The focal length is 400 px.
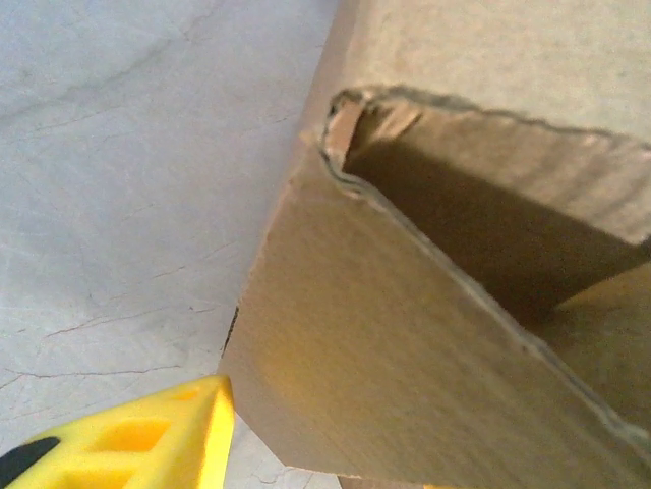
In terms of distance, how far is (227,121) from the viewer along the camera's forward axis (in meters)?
0.221

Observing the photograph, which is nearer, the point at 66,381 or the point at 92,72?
the point at 66,381

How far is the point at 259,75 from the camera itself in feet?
0.776

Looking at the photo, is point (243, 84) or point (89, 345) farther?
point (243, 84)

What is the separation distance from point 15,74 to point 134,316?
134 mm

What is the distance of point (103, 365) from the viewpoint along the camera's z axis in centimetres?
16.7

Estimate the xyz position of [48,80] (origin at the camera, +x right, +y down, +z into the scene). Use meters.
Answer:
(-0.136, -0.082, 0.197)

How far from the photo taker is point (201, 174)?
0.207 meters

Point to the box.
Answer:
[407,367]

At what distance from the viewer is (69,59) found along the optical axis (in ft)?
0.670

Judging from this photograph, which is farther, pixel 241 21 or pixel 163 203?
pixel 241 21

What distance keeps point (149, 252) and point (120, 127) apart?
2.67 inches

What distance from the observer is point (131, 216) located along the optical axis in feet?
0.621

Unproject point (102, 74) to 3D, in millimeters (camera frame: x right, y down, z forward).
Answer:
(-114, -89, 207)

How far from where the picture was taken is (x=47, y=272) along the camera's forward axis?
0.562 ft

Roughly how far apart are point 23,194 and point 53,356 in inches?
2.92

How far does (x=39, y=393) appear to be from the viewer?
15.7 centimetres

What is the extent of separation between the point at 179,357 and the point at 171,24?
18.6cm
